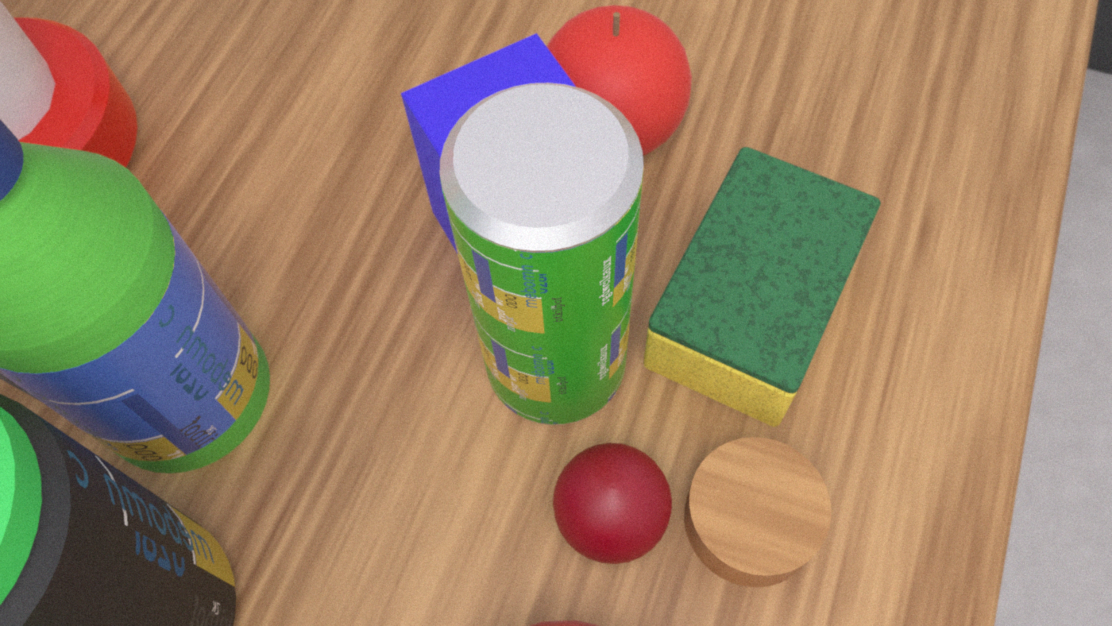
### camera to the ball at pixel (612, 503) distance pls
0.295 m

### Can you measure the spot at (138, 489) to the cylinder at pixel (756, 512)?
0.192 m

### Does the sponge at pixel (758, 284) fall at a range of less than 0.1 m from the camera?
no

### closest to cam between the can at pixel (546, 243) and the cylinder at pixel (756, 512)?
the can

